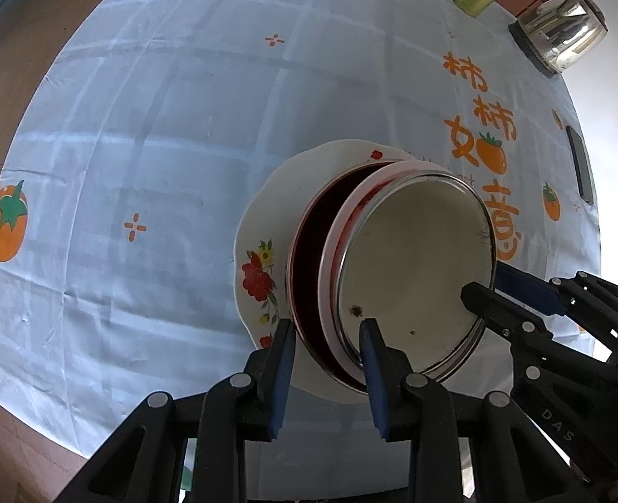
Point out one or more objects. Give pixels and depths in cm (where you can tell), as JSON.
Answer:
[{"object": "steel kettle", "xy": [557, 33]}, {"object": "flowered plates", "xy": [258, 260], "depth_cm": 16.3}, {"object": "pale blue cloth", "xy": [163, 146], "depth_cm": 19.3}]

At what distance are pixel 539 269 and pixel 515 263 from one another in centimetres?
6.1

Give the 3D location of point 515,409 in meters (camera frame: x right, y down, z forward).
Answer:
(0.059, 0.046, 0.054)

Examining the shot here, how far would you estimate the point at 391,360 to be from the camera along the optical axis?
88 mm

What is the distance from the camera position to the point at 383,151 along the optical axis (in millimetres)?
184

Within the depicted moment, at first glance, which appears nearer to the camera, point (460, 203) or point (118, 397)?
point (460, 203)

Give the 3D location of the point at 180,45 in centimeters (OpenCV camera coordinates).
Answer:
(-13.3, -20.5, 20.1)

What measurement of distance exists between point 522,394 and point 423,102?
0.280 metres

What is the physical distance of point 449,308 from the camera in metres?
0.152

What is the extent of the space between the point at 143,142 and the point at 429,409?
9.88 inches

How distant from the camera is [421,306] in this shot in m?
0.163

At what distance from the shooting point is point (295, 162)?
16.7cm

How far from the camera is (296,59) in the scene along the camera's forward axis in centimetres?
22.4

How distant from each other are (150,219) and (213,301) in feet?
0.257

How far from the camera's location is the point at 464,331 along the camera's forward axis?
0.469 ft

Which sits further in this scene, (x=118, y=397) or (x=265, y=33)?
(x=265, y=33)

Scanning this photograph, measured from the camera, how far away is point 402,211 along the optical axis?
154 mm

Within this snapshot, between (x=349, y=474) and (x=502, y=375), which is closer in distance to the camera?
(x=349, y=474)
